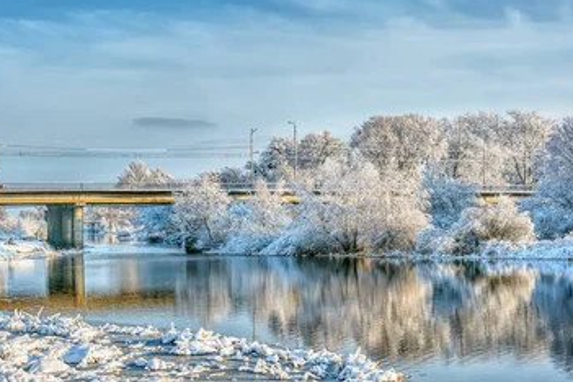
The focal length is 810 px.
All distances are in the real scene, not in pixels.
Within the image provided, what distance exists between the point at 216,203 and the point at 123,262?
1814 cm

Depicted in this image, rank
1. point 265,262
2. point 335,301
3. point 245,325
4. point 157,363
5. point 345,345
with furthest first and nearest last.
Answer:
point 265,262 → point 335,301 → point 245,325 → point 345,345 → point 157,363

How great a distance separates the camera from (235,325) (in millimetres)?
22675

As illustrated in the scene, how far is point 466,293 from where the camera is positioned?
31.0m

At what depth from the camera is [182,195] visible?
77.2 meters

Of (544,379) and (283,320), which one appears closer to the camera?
(544,379)

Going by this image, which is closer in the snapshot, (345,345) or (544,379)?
(544,379)

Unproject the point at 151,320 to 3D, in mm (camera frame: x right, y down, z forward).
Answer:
(-4024, 3866, 24002)

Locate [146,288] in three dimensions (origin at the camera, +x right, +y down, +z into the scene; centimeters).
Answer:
(-616, 428, 3558)

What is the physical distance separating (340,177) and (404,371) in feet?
155

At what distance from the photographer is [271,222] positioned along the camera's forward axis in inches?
2757

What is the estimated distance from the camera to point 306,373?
1397cm

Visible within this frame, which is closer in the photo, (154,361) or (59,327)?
(154,361)

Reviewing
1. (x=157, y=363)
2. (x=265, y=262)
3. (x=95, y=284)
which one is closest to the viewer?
(x=157, y=363)

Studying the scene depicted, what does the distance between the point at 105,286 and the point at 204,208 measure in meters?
38.3

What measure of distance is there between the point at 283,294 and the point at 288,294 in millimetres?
192

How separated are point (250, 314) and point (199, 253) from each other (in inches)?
1766

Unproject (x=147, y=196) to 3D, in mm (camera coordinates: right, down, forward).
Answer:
(-13489, 604, 79398)

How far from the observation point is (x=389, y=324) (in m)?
22.4

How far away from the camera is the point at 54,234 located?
79362mm

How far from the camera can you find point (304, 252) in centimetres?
6239

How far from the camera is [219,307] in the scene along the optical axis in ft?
88.9

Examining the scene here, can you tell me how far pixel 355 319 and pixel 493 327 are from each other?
13.7 ft
